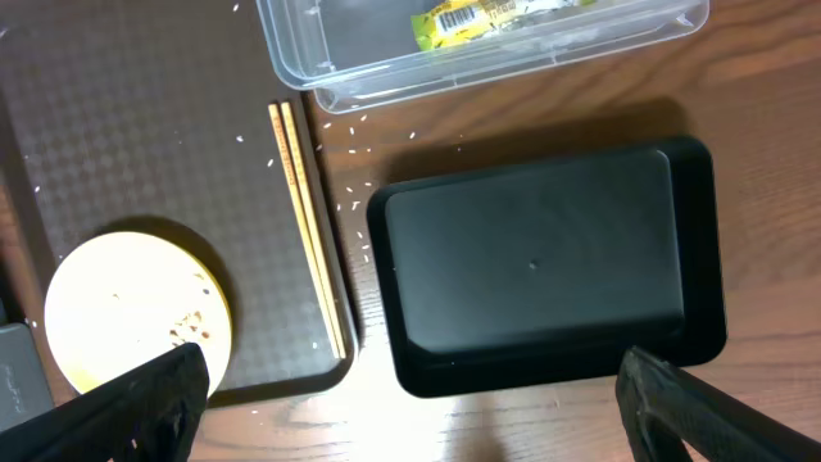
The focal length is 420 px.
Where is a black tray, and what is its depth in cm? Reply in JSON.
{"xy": [548, 265], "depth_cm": 36.9}
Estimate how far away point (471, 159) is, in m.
0.364
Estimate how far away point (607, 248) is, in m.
0.362
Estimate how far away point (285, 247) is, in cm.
38.7
